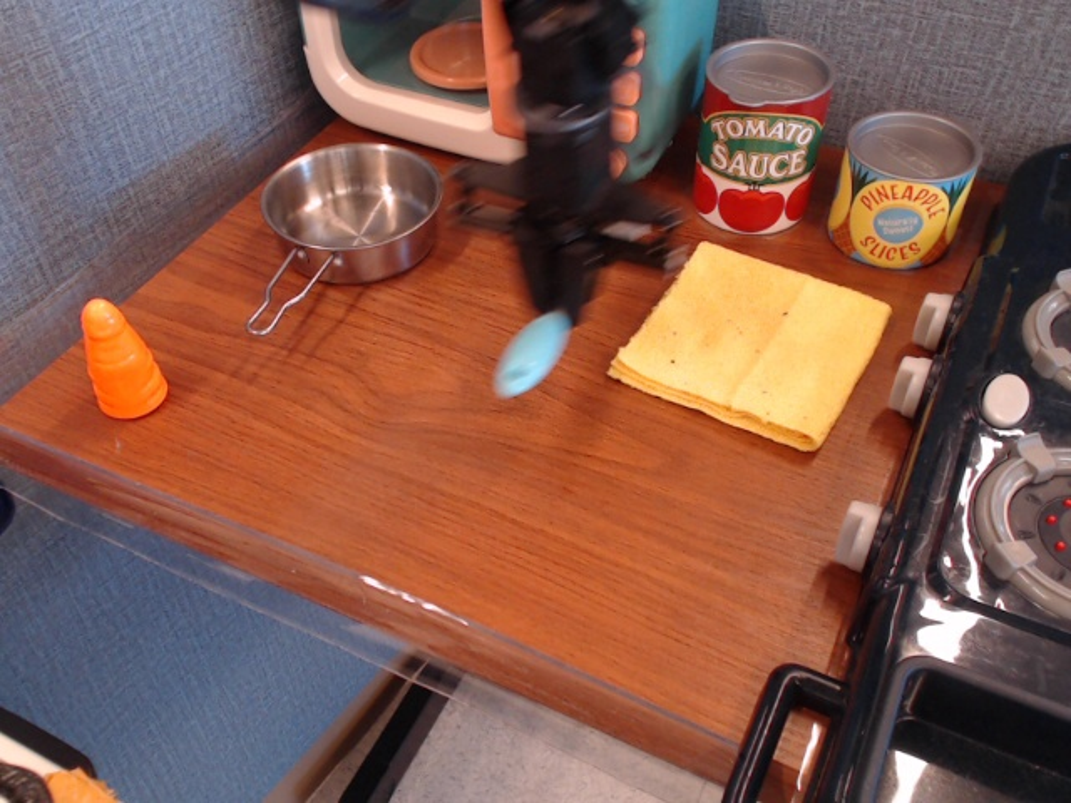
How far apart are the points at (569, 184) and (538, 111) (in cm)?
3.5
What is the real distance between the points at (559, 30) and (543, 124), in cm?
3.5
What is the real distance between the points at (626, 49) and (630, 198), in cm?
6.5
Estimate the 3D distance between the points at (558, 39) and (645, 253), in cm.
10.0
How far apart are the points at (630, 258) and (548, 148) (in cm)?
6.2
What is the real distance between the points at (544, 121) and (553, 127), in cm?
0.4
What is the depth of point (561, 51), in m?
0.36
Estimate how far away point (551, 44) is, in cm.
36.5
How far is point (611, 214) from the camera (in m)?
0.41
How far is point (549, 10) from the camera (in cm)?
36.5
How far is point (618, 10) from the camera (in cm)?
35.3
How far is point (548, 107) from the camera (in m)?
0.38
